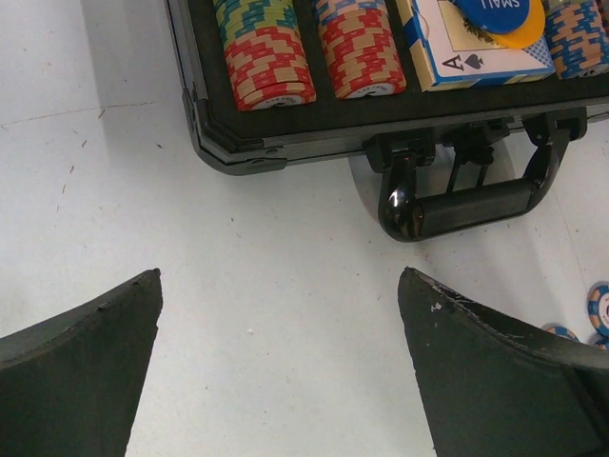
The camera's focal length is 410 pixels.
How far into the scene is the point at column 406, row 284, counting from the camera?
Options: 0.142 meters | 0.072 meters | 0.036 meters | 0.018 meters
0.142 meters
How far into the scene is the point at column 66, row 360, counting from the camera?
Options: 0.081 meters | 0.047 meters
0.081 meters
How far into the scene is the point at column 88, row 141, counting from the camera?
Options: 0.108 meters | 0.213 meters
0.213 meters
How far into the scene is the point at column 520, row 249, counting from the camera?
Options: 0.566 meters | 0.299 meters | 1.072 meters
0.299 meters
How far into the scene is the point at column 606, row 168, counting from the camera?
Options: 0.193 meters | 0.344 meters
0.344 meters
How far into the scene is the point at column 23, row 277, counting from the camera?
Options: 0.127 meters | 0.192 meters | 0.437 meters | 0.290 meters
0.192 meters
